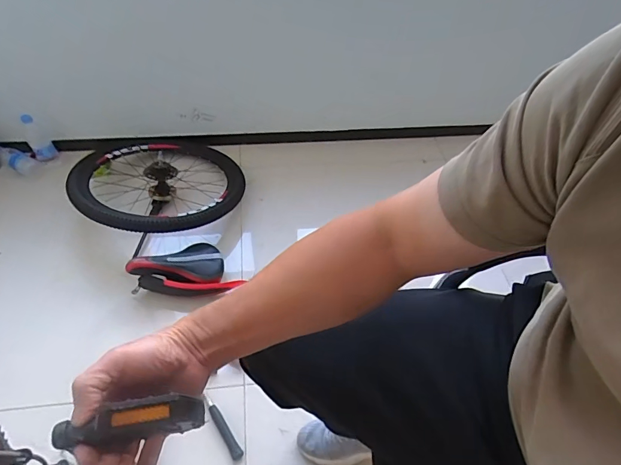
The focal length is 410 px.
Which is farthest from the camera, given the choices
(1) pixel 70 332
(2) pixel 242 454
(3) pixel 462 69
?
(3) pixel 462 69

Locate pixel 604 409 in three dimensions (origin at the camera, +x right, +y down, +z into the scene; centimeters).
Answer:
(20.2, 12.1, 28.0)

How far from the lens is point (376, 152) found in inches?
62.92

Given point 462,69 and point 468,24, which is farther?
point 462,69

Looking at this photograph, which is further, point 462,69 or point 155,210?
point 462,69

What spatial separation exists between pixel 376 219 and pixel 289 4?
1057 millimetres

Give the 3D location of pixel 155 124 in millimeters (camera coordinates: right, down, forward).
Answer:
(-546, -381, 1439)

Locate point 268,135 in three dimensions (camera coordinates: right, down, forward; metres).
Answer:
(-0.162, -0.373, 1.563)

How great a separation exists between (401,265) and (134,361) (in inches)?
10.09

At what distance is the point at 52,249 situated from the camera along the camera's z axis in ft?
3.894

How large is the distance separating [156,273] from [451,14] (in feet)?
3.791

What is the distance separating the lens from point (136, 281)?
43.53 inches

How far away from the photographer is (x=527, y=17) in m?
1.246

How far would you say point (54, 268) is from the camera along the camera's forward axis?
3.811 ft

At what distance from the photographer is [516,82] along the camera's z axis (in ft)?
5.059

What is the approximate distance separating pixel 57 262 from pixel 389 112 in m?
1.254

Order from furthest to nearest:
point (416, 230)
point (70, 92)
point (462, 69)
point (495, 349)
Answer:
point (462, 69) > point (70, 92) > point (495, 349) > point (416, 230)

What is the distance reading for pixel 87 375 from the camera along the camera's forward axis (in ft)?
1.127

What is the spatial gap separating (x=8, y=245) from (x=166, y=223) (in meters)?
0.492

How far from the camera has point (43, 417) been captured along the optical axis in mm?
928

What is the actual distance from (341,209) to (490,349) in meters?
1.211

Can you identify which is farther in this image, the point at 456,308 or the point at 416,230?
the point at 456,308

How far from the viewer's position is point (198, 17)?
1148 millimetres
